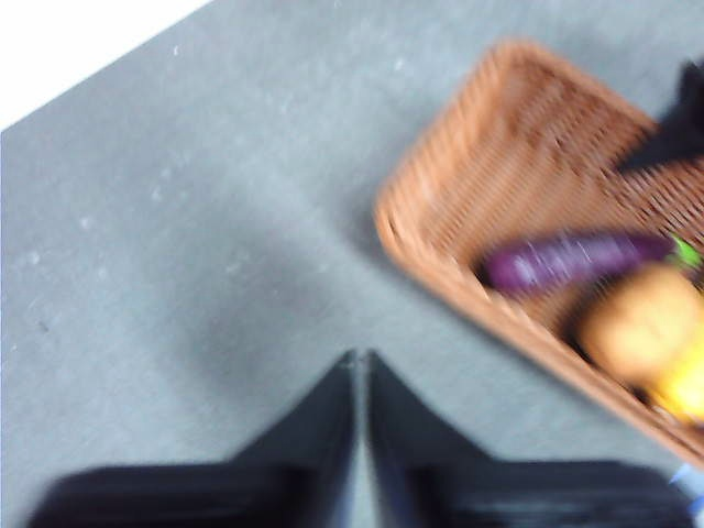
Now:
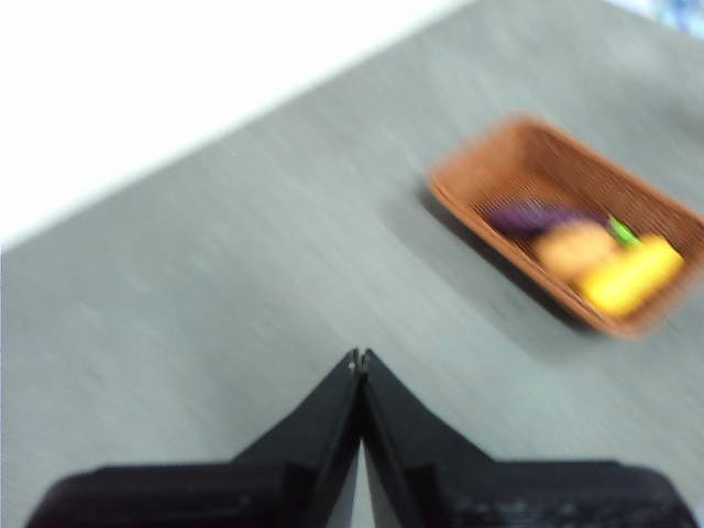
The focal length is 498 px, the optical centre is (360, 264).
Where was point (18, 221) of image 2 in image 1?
out of view
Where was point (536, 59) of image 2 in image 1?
out of view
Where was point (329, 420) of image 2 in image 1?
on the gripper
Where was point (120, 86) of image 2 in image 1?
out of view
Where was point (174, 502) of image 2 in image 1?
on the gripper
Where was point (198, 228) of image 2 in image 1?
[146, 148]
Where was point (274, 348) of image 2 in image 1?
[251, 287]
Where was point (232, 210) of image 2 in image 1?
[184, 124]
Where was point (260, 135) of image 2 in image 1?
[206, 26]
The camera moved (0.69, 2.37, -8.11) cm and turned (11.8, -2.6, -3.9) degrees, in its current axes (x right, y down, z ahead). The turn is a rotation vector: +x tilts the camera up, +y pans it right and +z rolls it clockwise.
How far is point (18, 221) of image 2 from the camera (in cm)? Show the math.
Same point in image 1: out of view, so can't triangulate
Estimated depth ~ 70.1 cm
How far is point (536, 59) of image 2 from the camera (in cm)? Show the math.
Same point in image 1: out of view, so can't triangulate
Estimated depth ~ 86.5 cm
